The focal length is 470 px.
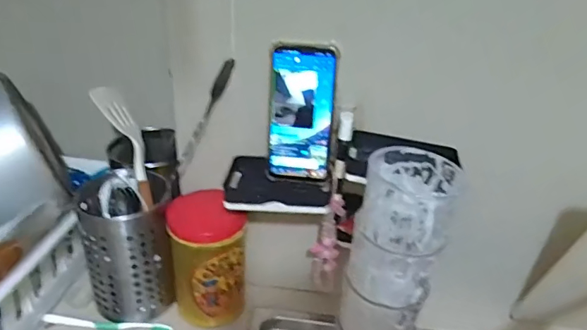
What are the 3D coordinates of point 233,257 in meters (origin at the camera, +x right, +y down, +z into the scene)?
(-0.076, 0.118, 0.602)

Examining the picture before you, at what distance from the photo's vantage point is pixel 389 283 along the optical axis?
393mm

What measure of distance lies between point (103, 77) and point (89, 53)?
51 millimetres

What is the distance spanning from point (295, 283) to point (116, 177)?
306mm

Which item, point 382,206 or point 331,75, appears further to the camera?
point 331,75

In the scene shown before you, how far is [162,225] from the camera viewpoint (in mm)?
596

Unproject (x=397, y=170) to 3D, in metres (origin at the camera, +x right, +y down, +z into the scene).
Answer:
(0.091, 0.005, 0.416)

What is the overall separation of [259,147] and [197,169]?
98mm

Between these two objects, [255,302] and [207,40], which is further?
[255,302]

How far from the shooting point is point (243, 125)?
1.929 ft

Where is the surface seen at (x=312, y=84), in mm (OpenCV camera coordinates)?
(21, -91, 537)

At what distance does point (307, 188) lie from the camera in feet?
1.909

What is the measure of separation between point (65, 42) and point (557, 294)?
89.3 centimetres

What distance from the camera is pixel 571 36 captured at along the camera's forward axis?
21.93 inches

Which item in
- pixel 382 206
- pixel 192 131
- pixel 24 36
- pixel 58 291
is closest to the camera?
pixel 382 206

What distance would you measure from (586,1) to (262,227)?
510 mm

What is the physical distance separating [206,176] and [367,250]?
0.292 m

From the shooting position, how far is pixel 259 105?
0.578 meters

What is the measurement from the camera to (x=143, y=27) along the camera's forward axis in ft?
3.207

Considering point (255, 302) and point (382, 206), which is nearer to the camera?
point (382, 206)

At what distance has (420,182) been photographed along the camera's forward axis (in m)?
0.414

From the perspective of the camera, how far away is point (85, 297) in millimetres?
688

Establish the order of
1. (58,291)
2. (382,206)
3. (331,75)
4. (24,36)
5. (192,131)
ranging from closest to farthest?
(382,206), (331,75), (192,131), (58,291), (24,36)
